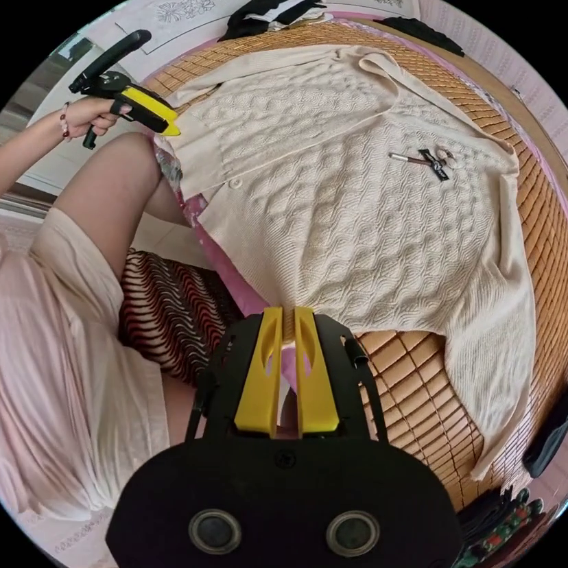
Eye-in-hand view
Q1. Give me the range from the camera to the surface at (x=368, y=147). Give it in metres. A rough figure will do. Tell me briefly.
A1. That's 0.21 m.

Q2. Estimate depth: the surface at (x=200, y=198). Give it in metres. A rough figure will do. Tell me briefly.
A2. 0.26 m or so.

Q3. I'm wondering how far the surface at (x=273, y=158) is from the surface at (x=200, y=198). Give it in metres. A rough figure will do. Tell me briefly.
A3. Straight line: 0.12 m.

